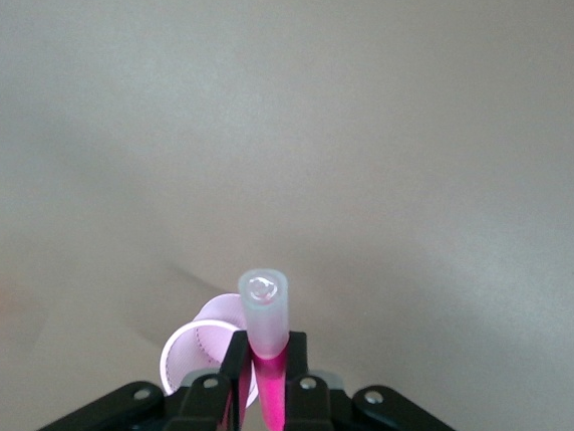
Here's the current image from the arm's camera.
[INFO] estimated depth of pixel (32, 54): 42 centimeters
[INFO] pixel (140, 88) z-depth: 41 centimeters
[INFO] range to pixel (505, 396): 42 centimeters
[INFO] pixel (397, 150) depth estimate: 40 centimeters
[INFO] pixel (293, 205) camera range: 41 centimeters
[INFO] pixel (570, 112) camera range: 39 centimeters
